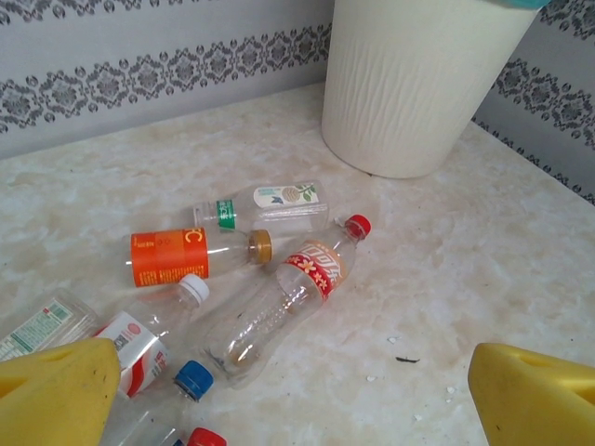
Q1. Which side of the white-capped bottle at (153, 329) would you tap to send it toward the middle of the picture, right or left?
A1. Left.

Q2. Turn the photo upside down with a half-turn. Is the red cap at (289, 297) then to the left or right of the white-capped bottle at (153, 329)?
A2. Left.

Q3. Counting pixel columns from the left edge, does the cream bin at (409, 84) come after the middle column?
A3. Yes.

